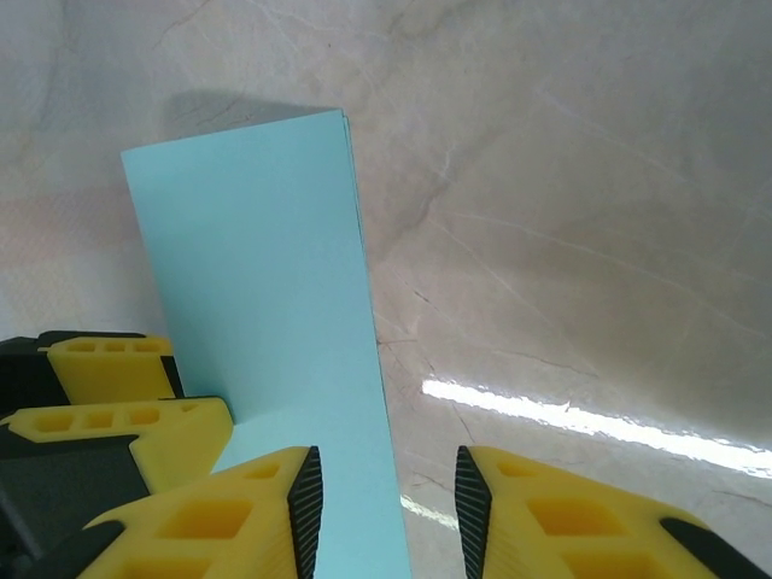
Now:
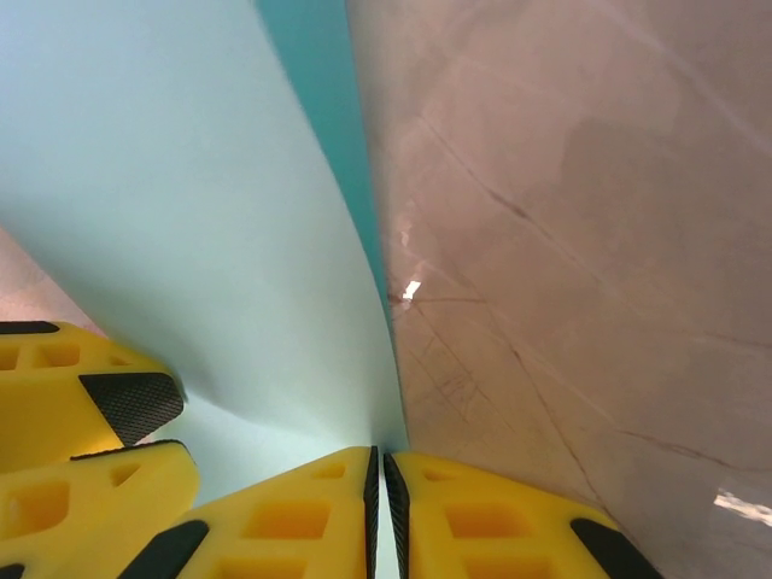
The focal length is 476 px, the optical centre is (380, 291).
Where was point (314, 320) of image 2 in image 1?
[338, 357]
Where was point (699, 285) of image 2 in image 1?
[489, 328]
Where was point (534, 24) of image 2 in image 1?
[423, 231]
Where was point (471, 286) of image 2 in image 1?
[410, 333]
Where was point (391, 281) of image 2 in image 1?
[376, 333]
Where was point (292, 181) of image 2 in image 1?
[331, 284]
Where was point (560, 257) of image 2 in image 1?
[442, 318]
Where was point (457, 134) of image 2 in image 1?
[400, 267]
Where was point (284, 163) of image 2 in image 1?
[328, 276]
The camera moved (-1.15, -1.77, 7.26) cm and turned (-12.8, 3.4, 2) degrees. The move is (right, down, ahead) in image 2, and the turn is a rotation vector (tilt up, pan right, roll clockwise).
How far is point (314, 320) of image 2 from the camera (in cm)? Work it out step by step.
In image 1: (338, 357)
Lens distortion: small
Without the rotation = (338, 357) rotated by (12.8, -3.4, -2) degrees = (310, 252)
Shift in y = 252 - 320 = -68 px
Pixels from centre = 252 - 291 = -39 px
Depth = (focal length * move down - pixels from centre * move ahead) / shift = (476 * (-1.77) - (-39) * 7.26) / (-68) = (-842.52 - (-283.14)) / (-68) = -559.38 / (-68) = 8.2 cm
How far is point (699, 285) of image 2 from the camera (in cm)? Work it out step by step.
In image 1: (489, 328)
Lens distortion: small
Without the rotation = (489, 328) rotated by (12.8, -3.4, -2) degrees = (460, 218)
Shift in x = 460 - 699 = -239 px
Pixels from centre = 460 - 380 = 80 px
Depth = (focal length * move right - pixels from centre * move ahead) / shift = (476 * (-1.15) - 80 * 7.26) / (-239) = (-547.4 - 580.8) / (-239) = -1128.2 / (-239) = 4.7 cm
